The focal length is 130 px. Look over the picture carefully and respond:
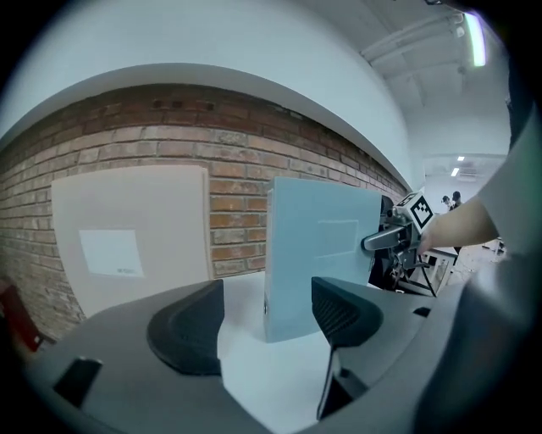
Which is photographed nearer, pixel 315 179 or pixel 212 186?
pixel 212 186

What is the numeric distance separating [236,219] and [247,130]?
0.34m

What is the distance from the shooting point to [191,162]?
1.180 ft

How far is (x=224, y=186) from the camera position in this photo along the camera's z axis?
415mm

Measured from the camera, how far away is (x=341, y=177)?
66.6 centimetres

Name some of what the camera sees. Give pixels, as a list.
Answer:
- blue box (326, 245)

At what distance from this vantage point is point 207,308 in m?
0.06

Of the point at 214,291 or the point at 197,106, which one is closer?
the point at 214,291

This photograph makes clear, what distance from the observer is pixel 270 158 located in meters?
0.47

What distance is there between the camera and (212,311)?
0.07 m

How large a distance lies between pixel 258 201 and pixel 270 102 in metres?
0.43

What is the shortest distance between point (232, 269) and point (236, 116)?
579mm

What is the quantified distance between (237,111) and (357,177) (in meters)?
0.82

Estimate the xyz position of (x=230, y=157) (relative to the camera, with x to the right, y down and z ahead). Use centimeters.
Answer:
(-12.6, -20.8, 41.0)

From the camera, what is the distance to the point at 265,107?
431 millimetres

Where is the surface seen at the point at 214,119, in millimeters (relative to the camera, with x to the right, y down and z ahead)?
(-184, -342, 366)

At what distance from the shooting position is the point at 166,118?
0.29m

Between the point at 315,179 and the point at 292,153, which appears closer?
the point at 292,153
